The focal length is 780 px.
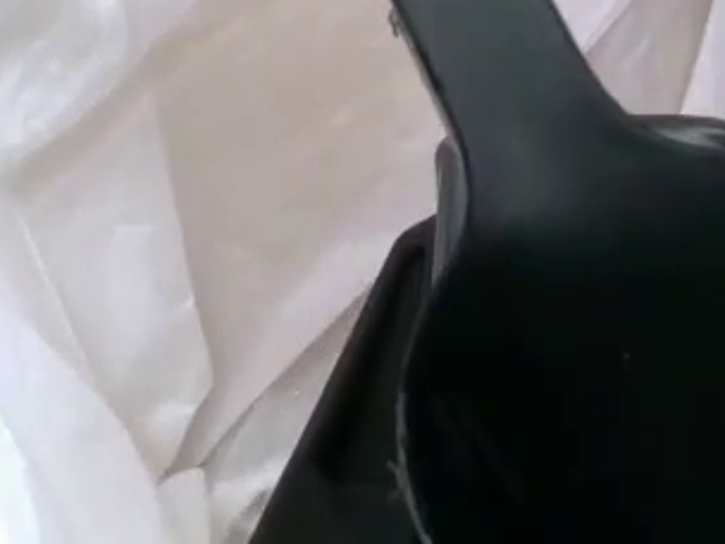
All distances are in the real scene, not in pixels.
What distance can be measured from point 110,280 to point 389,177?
2.71 inches

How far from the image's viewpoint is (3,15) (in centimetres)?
15.9

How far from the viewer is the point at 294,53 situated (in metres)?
0.185

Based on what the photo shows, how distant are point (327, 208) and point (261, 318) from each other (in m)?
0.032

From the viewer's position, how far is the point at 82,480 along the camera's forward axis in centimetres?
13.7

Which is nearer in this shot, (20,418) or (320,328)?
(20,418)

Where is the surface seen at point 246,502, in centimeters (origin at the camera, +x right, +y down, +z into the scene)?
(-2.7, 5.6, 19.7)

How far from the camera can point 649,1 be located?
0.199m

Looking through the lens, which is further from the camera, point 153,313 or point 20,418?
point 153,313

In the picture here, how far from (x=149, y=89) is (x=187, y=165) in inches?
0.75

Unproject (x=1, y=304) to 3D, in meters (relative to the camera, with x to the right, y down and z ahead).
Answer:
(-0.060, 0.006, 0.145)

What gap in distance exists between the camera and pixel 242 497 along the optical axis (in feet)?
0.647

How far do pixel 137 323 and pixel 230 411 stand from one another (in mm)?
32

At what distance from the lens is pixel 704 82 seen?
19.7 cm

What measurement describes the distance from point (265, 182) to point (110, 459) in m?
0.077

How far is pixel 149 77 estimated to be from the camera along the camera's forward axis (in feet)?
0.575

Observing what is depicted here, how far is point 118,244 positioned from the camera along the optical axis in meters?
0.186

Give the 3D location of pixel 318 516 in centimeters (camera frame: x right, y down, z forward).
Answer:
(-0.4, 2.4, 7.6)

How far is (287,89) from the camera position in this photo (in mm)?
188
